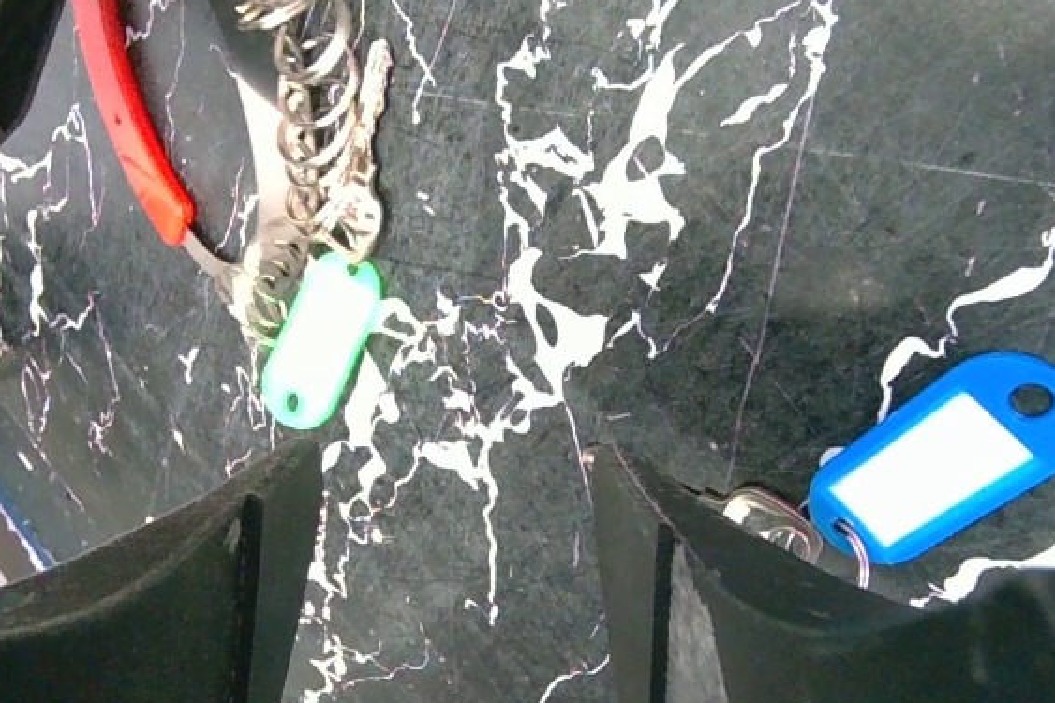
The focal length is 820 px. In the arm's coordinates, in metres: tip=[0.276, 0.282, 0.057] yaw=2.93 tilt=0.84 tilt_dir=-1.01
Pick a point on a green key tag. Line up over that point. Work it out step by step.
Green key tag: pixel (319, 347)
Spot straight below the gripper: (573, 393)
Error right in the picture ~ -0.075 m
Error up in the picture ~ -0.001 m
Picture right, in the arm's axes = (cos(yaw), sin(yaw)) = (cos(2.93), sin(2.93)) = (-0.978, 0.210)
Picture up, in the arm's axes = (-sin(yaw), cos(yaw)) = (-0.210, -0.978)
Move = error right * picture right + error up * picture up = -0.075 * (-0.978, 0.210) + (-0.001) * (-0.210, -0.978) = (0.074, -0.015) m
Goal = tip + move = (0.276, 0.282) + (0.074, -0.015) = (0.350, 0.267) m
Distance to move = sqrt(0.074**2 + (-0.015)**2) = 0.076 m
Lined up to begin with (within 0.02 m)? 0.076 >= 0.02, so no
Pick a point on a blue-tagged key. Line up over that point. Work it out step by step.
Blue-tagged key: pixel (986, 432)
Spot straight below the gripper: (573, 393)
Error right in the picture ~ 0.079 m
Error up in the picture ~ 0.012 m, ignoring height (the point only appears below the landing spot because of the viewpoint)
Picture right, in the arm's axes = (cos(yaw), sin(yaw)) = (cos(2.93), sin(2.93)) = (-0.978, 0.210)
Picture up, in the arm's axes = (-sin(yaw), cos(yaw)) = (-0.210, -0.978)
Move = error right * picture right + error up * picture up = 0.079 * (-0.978, 0.210) + 0.012 * (-0.210, -0.978) = (-0.080, 0.005) m
Goal = tip + move = (0.276, 0.282) + (-0.080, 0.005) = (0.196, 0.287) m
Distance to move = sqrt((-0.080)**2 + 0.005**2) = 0.080 m
Lined up to begin with (within 0.02 m)? 0.080 >= 0.02, so no
